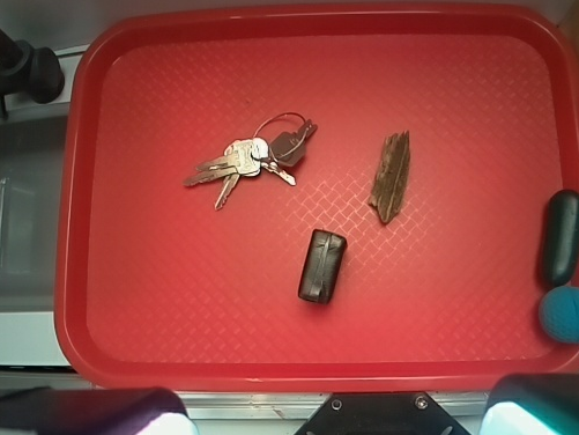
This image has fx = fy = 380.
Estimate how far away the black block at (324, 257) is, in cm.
26.8
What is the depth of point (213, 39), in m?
0.320
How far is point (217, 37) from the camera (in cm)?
31.9
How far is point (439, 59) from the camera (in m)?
0.315
